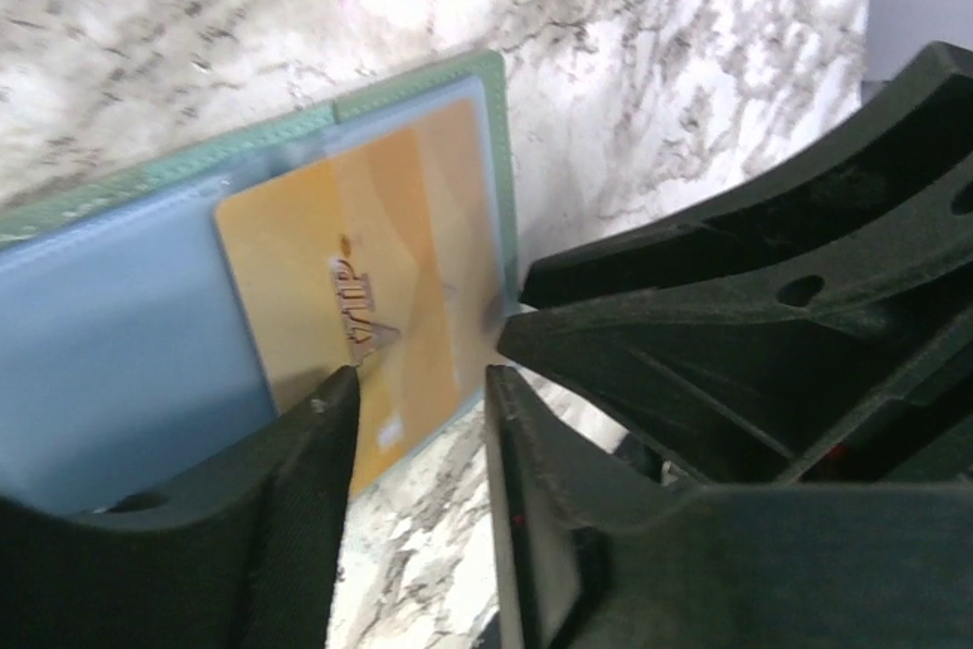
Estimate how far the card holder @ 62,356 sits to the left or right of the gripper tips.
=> 63 millimeters left
